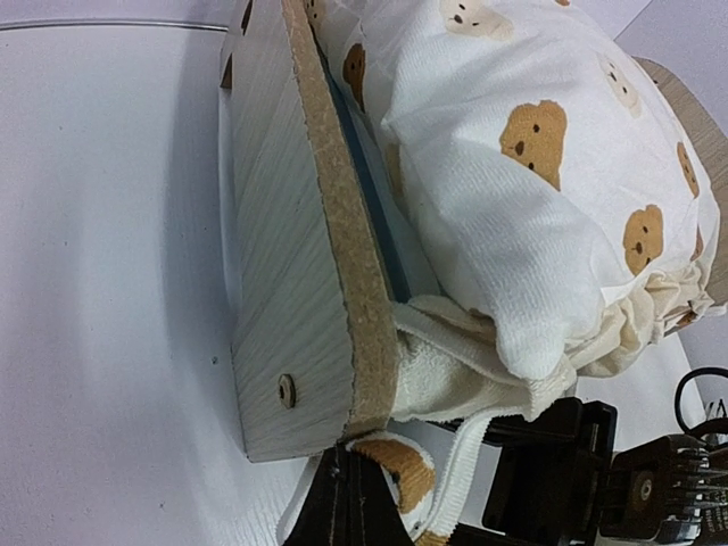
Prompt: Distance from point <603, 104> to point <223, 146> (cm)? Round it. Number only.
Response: 27

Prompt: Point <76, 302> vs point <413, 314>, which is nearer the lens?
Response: point <413, 314>

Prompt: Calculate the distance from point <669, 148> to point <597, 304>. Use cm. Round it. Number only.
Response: 13

